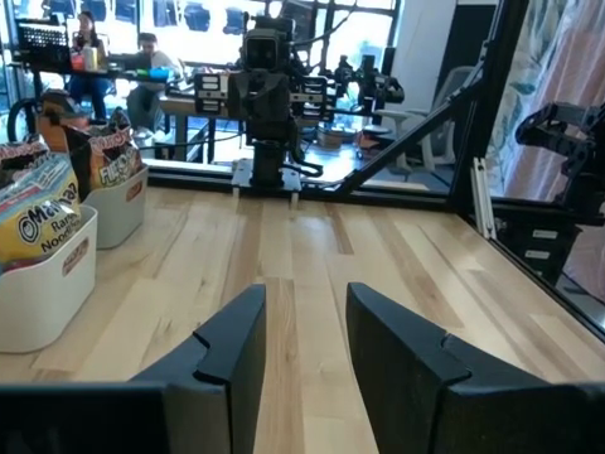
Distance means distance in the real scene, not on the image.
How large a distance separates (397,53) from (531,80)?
125.1 cm

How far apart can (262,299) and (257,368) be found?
0.66 inches

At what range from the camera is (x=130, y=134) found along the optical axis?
509mm

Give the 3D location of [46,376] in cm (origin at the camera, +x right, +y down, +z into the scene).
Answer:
(-19.7, 11.5, 29.4)

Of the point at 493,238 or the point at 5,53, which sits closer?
the point at 493,238

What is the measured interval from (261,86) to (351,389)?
0.412 m

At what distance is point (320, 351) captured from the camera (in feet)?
1.211

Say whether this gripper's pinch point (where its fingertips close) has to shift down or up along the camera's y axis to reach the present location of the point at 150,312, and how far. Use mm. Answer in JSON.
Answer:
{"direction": "down", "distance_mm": 64}

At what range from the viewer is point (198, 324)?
0.380m

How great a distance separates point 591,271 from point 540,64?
157.8 cm

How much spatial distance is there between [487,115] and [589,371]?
1.587 feet

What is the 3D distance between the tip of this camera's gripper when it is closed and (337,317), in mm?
326

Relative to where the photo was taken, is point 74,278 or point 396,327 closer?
point 396,327

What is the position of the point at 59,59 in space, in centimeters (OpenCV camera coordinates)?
(-205.0, -141.4, 326.8)

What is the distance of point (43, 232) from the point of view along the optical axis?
302 millimetres

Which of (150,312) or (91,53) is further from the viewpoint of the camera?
(91,53)

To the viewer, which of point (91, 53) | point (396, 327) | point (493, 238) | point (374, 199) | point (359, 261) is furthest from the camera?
point (91, 53)

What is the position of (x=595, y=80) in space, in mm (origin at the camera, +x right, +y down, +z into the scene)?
(1785, -899, 2649)

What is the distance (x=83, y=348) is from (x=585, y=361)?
1.516ft

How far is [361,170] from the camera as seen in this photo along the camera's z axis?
75.6 centimetres

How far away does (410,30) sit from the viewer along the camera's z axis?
3.955 meters

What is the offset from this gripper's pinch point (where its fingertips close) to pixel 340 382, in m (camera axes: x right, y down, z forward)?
(0.030, 0.107, 0.226)

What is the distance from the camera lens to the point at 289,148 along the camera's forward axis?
731mm

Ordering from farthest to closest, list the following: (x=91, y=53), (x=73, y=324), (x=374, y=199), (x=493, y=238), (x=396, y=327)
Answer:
(x=91, y=53), (x=374, y=199), (x=493, y=238), (x=73, y=324), (x=396, y=327)

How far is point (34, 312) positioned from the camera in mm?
301

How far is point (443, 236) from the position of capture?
2.234 ft

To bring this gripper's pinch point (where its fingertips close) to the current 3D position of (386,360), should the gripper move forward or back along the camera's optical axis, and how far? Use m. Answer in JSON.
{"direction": "back", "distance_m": 0.030}
